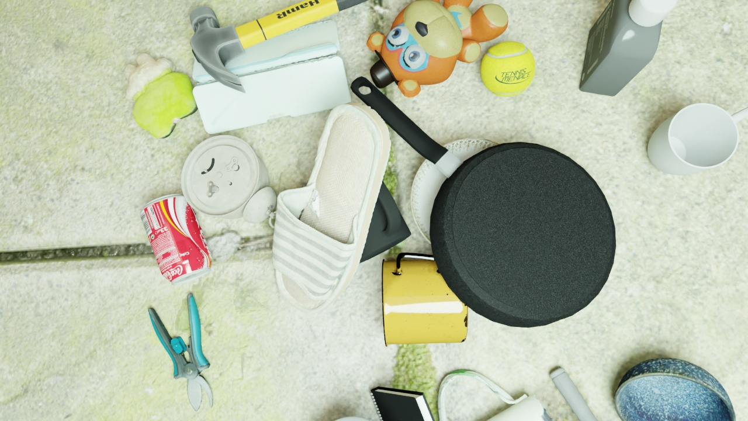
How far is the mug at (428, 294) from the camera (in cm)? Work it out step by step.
Edge pixels: (423, 254), (423, 343)
Real size ≈ 10.3 cm
Apparent size = 343 − 254 = 89 px
Focal length ≈ 540 px
Depth = focal length × real size / apparent size = 540 × 10.3 / 89 = 62.5 cm
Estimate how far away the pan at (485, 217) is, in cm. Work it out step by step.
Edge pixels: (365, 77), (480, 315)
Real size ≈ 28.9 cm
Apparent size = √((480 − 365)² + (315 − 77)²) = 264 px
Depth = focal length × real size / apparent size = 540 × 28.9 / 264 = 59.1 cm
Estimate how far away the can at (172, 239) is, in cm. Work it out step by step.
Edge pixels: (161, 197), (191, 280)
Real size ≈ 11.2 cm
Apparent size = √((191 − 161)² + (280 − 197)²) = 88 px
Depth = focal length × real size / apparent size = 540 × 11.2 / 88 = 68.7 cm
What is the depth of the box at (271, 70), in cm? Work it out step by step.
Edge pixels: (193, 97), (344, 63)
Real size ≈ 20.3 cm
Apparent size = √((344 − 193)² + (97 − 63)²) = 155 px
Depth = focal length × real size / apparent size = 540 × 20.3 / 155 = 70.7 cm
